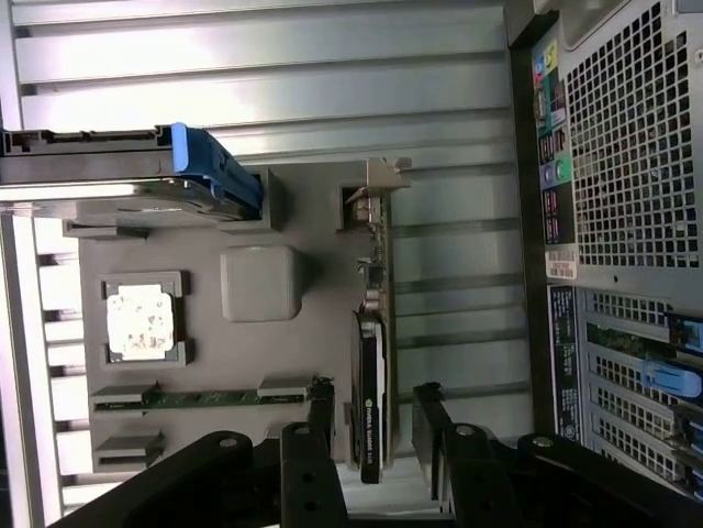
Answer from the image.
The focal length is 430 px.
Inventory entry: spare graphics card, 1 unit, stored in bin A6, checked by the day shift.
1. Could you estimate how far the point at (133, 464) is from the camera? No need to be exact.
11 inches
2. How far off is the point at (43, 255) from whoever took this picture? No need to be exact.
12 inches
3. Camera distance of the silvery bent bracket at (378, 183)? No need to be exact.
7 inches
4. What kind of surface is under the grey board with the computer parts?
The grey board rests on a ribbed, silvery metal surface.
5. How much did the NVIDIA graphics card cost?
Can't tell from the photo
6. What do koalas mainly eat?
Eucalyptus leaves
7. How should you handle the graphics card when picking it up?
Hold it gently by its edges, avoiding the contacts
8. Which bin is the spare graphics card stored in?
Bin A6
